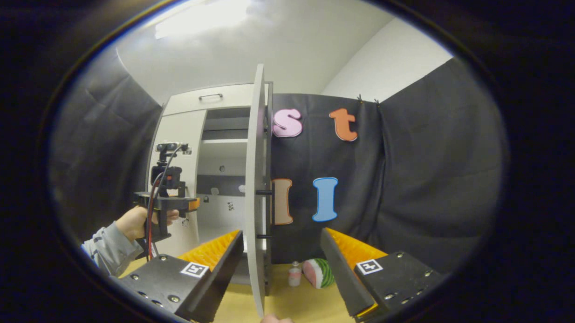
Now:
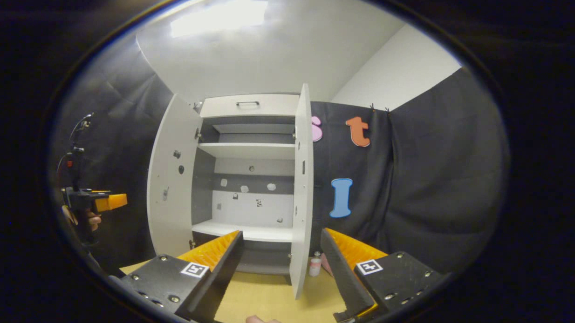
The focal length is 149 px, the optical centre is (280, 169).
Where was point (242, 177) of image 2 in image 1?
[211, 178]
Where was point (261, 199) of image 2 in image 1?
[233, 202]
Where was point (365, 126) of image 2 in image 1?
[351, 118]
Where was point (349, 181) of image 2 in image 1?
[334, 180]
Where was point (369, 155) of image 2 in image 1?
[357, 151]
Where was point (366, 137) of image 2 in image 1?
[353, 131]
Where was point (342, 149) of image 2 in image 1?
[325, 145]
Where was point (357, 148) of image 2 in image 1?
[343, 143]
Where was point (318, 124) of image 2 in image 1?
[297, 117]
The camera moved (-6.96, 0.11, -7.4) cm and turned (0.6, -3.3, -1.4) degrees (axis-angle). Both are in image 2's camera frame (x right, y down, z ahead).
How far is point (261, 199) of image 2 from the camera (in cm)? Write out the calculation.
Same point in image 1: (233, 202)
Lens distortion: too large to triangulate
Depth ≈ 60.9 cm
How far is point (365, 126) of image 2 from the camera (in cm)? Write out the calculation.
Same point in image 1: (351, 118)
Lens distortion: too large to triangulate
Depth ≈ 67.1 cm
